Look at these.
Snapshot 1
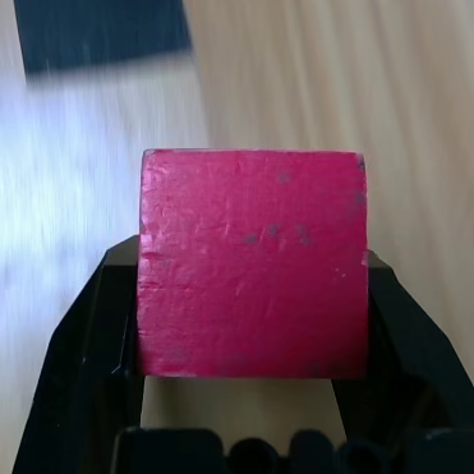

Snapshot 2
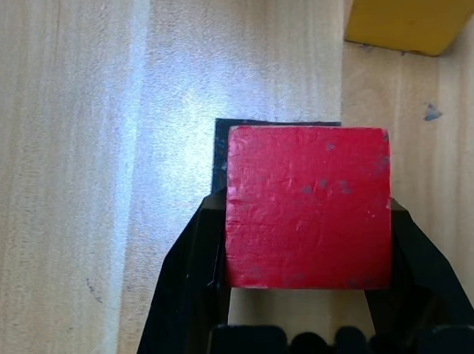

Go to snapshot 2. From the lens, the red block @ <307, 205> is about 8.9 cm away.
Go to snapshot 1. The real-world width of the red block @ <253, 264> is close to 4.0 cm.
